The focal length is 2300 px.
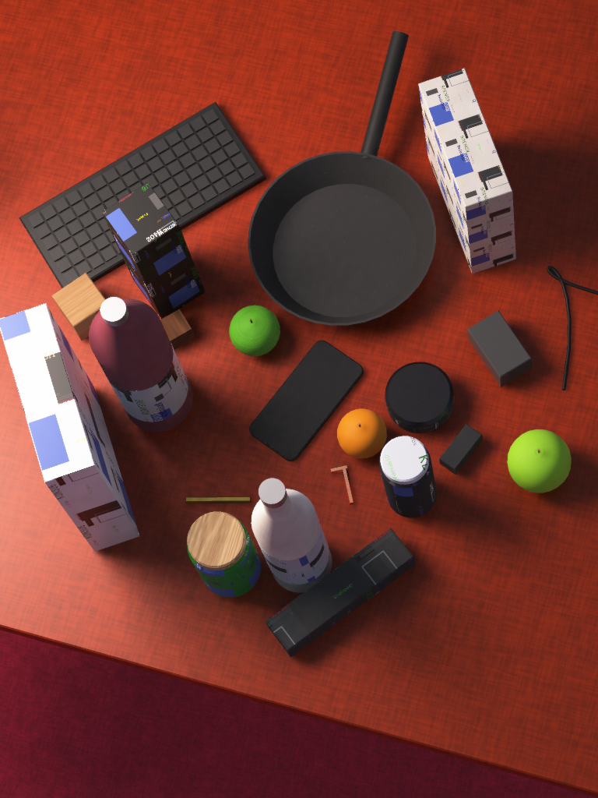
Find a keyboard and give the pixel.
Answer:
(175, 170)

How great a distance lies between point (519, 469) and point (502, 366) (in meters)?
0.143

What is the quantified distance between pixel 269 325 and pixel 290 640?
40.2cm

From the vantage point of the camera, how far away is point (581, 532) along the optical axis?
2797 mm

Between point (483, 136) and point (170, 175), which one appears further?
point (170, 175)

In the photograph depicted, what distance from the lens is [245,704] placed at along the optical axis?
145.33 inches

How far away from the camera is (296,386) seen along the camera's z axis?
2.892m

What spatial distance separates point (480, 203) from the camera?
273.2cm

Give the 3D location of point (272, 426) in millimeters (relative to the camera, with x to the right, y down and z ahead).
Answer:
(-34, 35, 2877)

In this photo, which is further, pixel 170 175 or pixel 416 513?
pixel 170 175

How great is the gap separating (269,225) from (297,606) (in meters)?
0.512

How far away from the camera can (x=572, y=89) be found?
2995 millimetres

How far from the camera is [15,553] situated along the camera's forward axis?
2.868 meters

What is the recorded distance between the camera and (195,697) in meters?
3.704

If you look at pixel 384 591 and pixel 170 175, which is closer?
pixel 384 591

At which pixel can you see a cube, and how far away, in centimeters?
(79, 304), 291.3 centimeters

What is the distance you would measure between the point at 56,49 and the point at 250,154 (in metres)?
0.320

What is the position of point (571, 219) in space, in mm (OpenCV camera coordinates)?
(348, -229, 2935)

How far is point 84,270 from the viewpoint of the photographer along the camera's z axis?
296.7 cm
